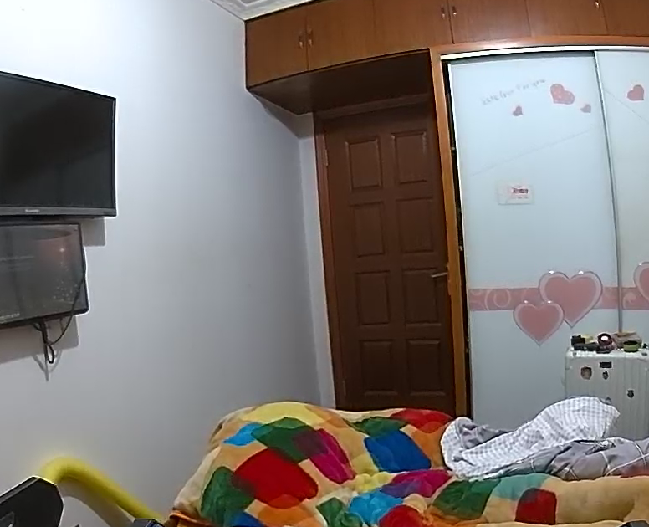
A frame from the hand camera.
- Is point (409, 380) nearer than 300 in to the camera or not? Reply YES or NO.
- YES.
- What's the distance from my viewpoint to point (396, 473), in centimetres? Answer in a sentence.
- The camera is separated from point (396, 473) by 113.4 cm.
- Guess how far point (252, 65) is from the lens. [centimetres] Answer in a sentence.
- The estimated depth of point (252, 65) from the camera is 275.4 cm.
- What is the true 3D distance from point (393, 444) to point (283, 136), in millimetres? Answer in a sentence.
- The estimated distance from point (283, 136) to point (393, 444) is 2313 mm.
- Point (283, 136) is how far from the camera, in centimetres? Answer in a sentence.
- The estimated depth of point (283, 136) from the camera is 313.1 cm.
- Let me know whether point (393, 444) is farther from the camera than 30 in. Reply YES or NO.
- YES.
